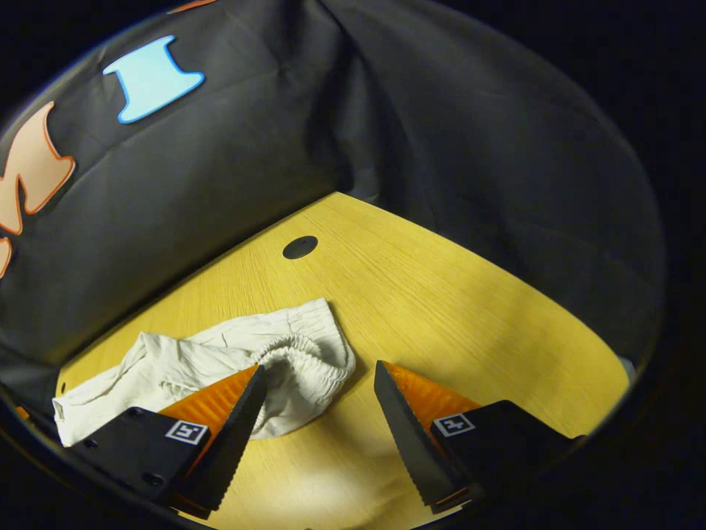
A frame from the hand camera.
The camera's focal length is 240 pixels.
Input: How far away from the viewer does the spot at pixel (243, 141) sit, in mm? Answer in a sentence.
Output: The spot at pixel (243, 141) sits 311 millimeters from the camera.
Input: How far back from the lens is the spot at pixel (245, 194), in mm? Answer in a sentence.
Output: Looking through the camera, the spot at pixel (245, 194) is about 362 millimeters away.
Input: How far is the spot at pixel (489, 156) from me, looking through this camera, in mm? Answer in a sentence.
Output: Judging by eye, the spot at pixel (489, 156) is 331 millimeters from the camera.
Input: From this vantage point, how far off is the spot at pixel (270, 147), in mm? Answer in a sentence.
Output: The estimated depth of the spot at pixel (270, 147) from the camera is 343 millimeters.
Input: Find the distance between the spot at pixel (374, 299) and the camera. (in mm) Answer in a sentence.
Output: The picture puts the spot at pixel (374, 299) at a depth of 230 millimeters.
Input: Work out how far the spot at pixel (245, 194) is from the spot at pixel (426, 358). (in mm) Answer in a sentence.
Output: The straight-line distance between the spot at pixel (245, 194) and the spot at pixel (426, 358) is 381 millimeters.
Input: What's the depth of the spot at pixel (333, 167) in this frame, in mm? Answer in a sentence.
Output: The spot at pixel (333, 167) appears at a camera distance of 441 millimeters.
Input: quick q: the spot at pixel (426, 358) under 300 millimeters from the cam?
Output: Yep.
